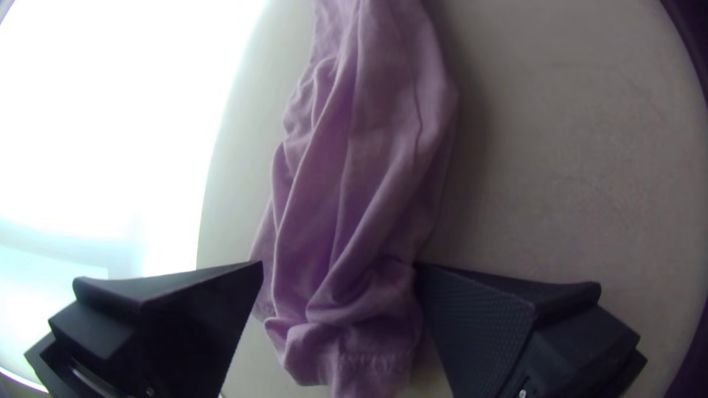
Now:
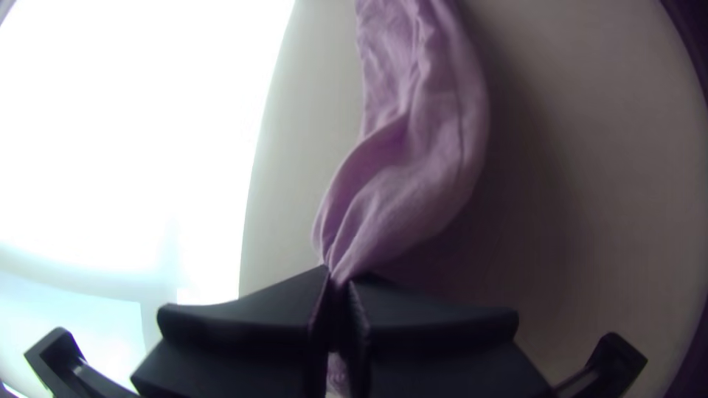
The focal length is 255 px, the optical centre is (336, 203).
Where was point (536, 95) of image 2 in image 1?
[479, 31]
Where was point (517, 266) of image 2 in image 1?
[442, 222]
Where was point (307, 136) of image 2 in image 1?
[260, 94]
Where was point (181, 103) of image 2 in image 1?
[156, 67]
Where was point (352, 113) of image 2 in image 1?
[298, 67]
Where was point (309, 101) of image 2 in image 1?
[267, 61]
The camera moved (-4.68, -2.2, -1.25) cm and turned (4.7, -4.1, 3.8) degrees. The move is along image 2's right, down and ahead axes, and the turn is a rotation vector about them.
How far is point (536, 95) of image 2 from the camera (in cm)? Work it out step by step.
In image 1: (479, 31)
Lens distortion: too large to triangulate
Depth by eye ≈ 11.1 cm
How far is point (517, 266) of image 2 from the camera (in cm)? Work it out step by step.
In image 1: (442, 222)
Lens distortion: too large to triangulate
Depth by eye ≈ 11.5 cm
